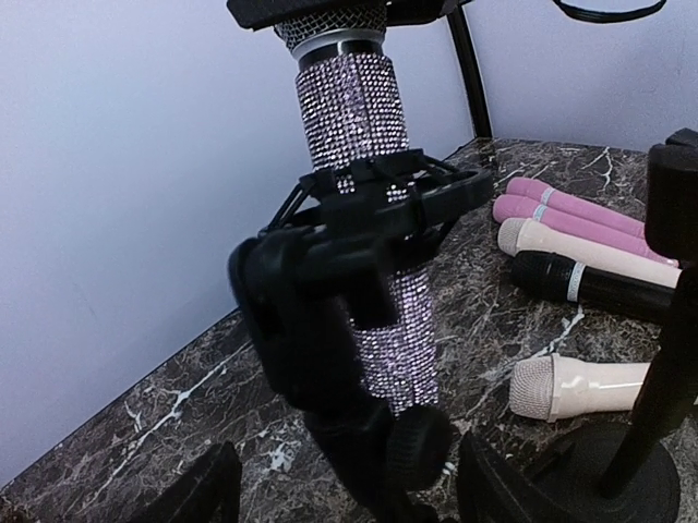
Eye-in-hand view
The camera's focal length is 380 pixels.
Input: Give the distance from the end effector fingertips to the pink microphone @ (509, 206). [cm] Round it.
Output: 40
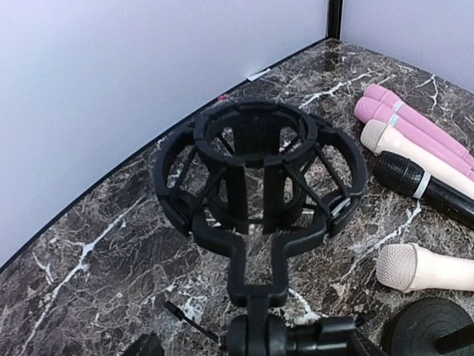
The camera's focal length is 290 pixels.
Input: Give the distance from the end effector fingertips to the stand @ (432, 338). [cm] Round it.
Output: 22
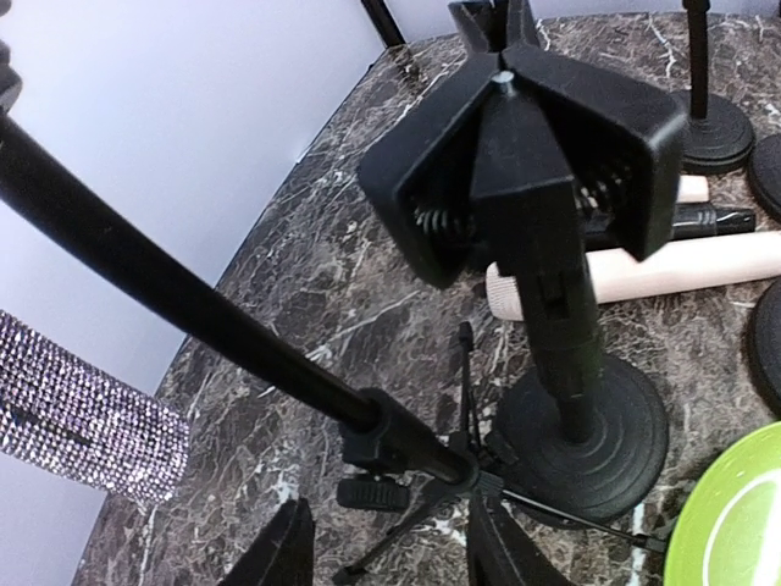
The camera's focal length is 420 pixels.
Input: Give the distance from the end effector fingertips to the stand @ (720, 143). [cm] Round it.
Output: 37
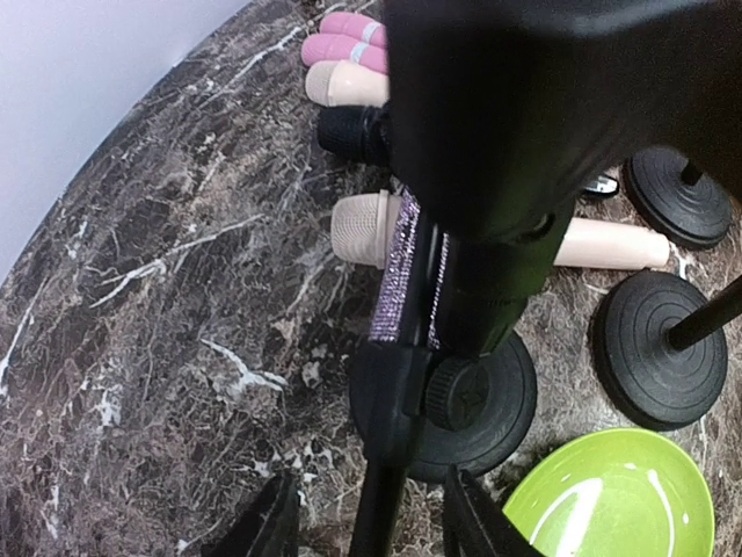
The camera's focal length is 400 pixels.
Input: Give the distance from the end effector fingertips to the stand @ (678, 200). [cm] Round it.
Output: 31
